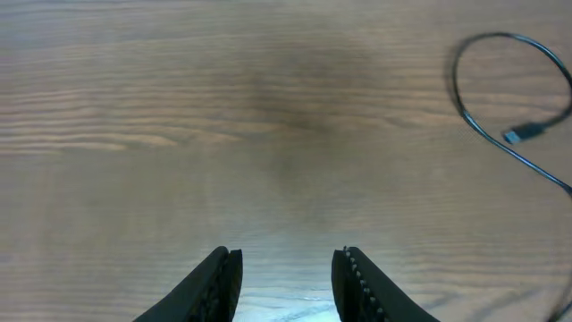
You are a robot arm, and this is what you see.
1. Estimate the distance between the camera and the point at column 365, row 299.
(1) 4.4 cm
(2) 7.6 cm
2
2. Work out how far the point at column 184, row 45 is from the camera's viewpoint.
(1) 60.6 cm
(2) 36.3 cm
2
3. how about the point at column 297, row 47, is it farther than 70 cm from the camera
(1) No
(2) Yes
1
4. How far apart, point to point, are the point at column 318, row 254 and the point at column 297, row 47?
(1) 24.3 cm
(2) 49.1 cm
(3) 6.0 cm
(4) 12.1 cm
1
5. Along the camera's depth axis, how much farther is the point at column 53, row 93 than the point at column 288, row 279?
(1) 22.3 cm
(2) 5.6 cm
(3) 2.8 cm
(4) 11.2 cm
2
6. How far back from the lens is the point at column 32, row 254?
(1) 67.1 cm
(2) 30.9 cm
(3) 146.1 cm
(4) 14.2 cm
2
